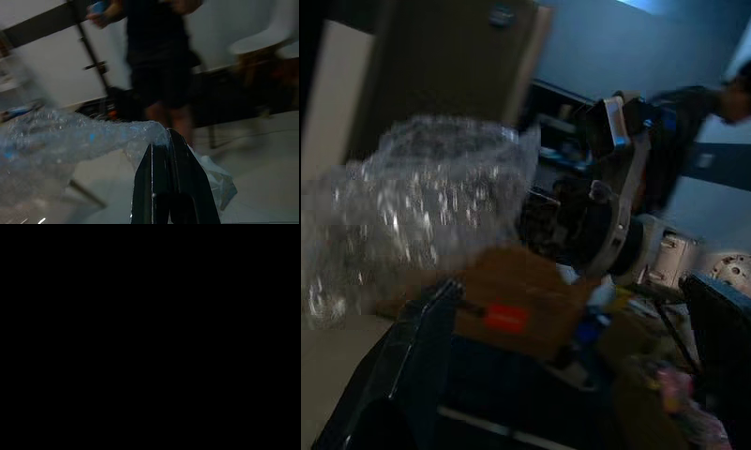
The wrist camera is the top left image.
**Question:** depth of the spot at pixel (94, 148)
**Answer:** 11.8 cm

**Question:** depth of the spot at pixel (36, 169)
**Answer:** 13.0 cm

**Question:** depth of the wrap at pixel (70, 140)
**Answer:** 12.5 cm

**Question:** depth of the spot at pixel (101, 135)
**Answer:** 11.9 cm

**Question:** depth of the spot at pixel (121, 136)
**Answer:** 11.4 cm

